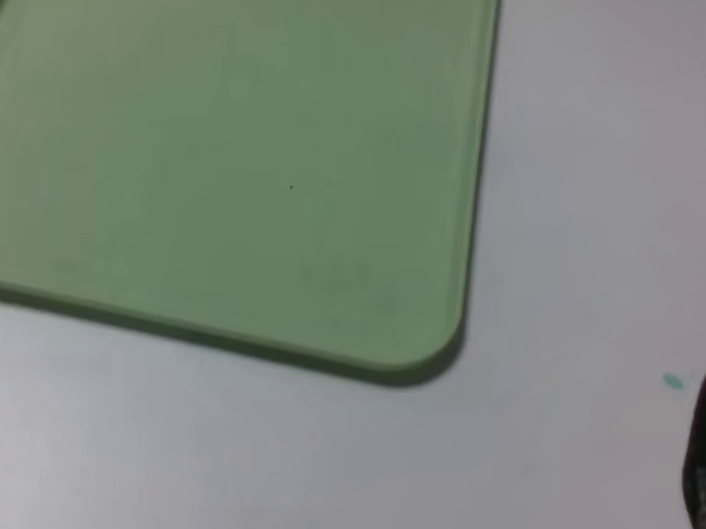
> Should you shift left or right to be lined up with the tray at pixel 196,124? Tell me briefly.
Left, no doubt.
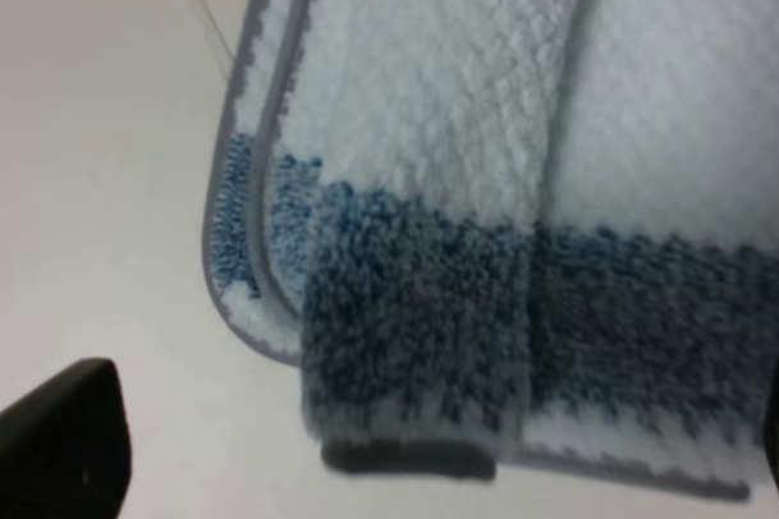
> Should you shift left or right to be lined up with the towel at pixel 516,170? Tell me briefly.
Right, no doubt.
